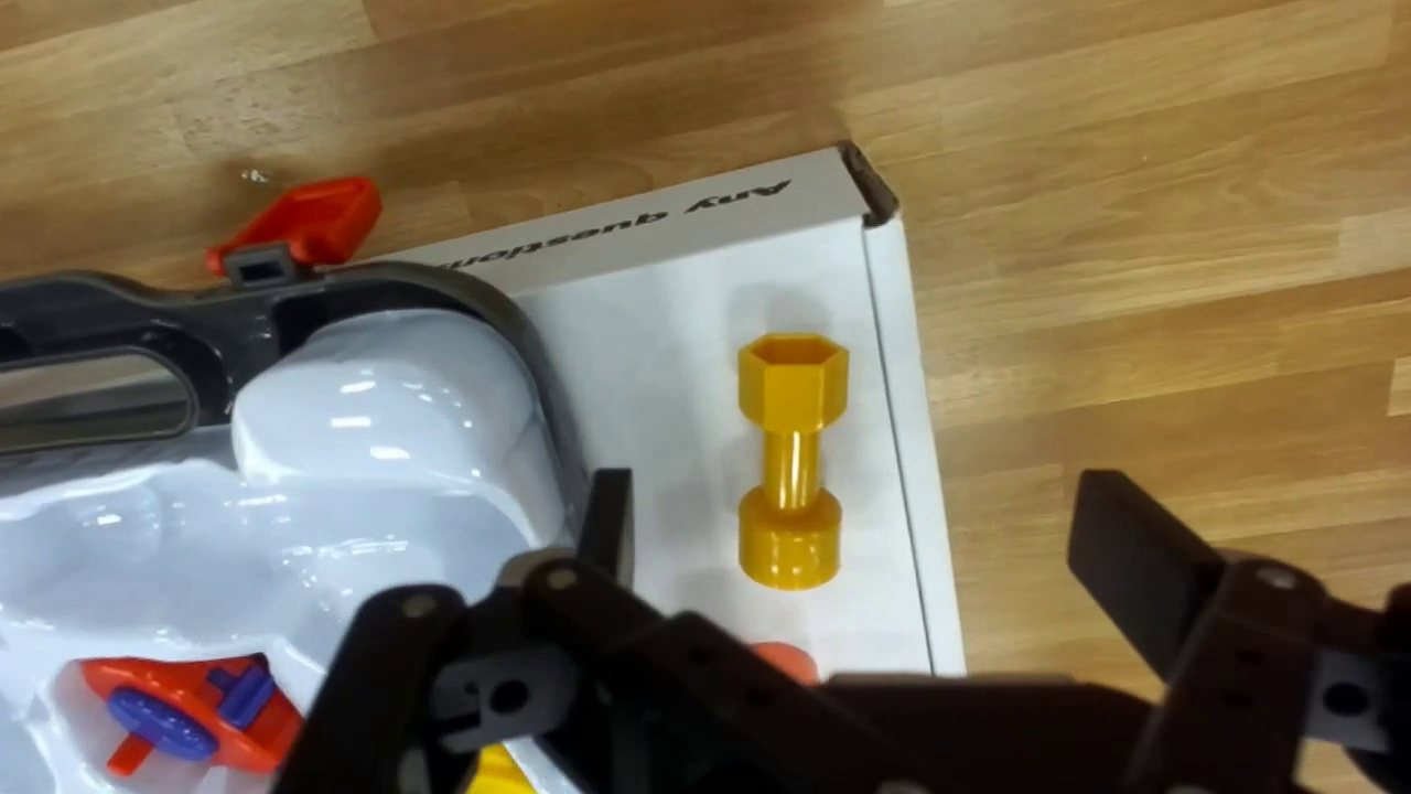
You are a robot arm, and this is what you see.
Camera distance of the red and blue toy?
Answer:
242 millimetres
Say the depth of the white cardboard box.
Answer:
225 millimetres
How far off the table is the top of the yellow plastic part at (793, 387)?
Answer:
148 millimetres
